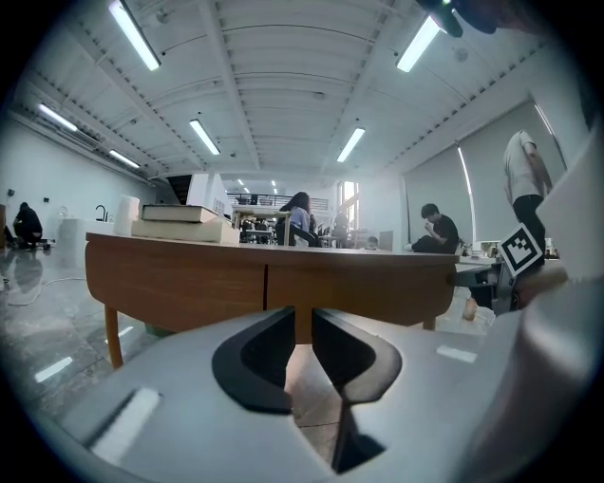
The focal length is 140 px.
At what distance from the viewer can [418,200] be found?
9.721 feet

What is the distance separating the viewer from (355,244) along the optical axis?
483.2cm

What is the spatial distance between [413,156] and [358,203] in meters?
2.599

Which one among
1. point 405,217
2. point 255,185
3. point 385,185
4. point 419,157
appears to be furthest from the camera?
point 255,185

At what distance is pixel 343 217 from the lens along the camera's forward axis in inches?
200.58

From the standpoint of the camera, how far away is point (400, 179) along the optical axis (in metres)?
3.369

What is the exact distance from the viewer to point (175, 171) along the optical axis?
3654 millimetres

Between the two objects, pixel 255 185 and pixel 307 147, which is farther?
pixel 255 185

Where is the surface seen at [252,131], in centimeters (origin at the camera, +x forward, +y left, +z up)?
(266.6, 113.0, 249.5)

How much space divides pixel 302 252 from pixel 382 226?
474.8cm

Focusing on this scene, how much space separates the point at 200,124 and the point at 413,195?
512.7 centimetres

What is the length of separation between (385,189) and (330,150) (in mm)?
2117

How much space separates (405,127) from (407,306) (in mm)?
3713

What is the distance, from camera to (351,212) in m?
5.223

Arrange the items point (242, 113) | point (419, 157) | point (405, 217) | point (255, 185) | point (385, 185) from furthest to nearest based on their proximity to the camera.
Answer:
point (255, 185)
point (385, 185)
point (405, 217)
point (419, 157)
point (242, 113)

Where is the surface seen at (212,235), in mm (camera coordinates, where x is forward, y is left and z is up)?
(278, 192, 12)

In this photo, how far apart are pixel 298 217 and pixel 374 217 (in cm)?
391.2

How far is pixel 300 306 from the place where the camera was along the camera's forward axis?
17.2 centimetres

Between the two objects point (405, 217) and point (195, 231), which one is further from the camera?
point (405, 217)

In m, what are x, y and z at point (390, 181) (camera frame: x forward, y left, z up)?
(3.693, -2.650, 1.778)

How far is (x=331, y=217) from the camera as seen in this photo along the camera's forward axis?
538.2cm

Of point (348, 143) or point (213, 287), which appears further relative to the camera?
point (348, 143)

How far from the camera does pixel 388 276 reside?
0.593 ft
